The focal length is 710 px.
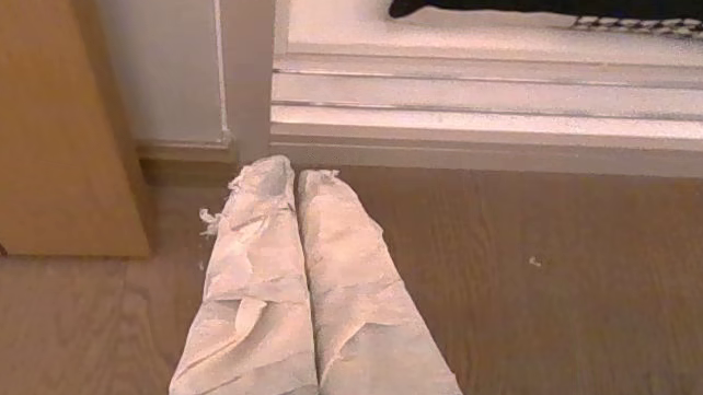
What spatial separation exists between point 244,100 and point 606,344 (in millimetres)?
438

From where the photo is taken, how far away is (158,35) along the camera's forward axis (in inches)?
23.09

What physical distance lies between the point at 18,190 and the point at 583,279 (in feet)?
1.891

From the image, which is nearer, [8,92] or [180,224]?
[8,92]

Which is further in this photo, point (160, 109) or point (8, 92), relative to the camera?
point (160, 109)

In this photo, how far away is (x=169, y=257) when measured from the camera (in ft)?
2.433

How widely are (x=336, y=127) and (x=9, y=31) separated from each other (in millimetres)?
421

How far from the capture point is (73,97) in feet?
1.500

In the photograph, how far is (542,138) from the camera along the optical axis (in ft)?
2.640

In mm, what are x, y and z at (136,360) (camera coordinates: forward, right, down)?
(688, -216, 164)

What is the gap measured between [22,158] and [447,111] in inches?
17.69

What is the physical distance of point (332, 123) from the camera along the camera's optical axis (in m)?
0.769

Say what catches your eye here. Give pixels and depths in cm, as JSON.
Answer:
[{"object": "wood floor", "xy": [668, 380], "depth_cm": 76.1}]

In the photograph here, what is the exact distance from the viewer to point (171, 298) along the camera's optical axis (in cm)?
72.1

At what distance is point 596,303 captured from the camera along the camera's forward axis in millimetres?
789

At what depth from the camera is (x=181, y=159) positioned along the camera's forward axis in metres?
0.756

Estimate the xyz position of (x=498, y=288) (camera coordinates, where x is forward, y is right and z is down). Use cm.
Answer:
(78.0, 14.9, 9.5)
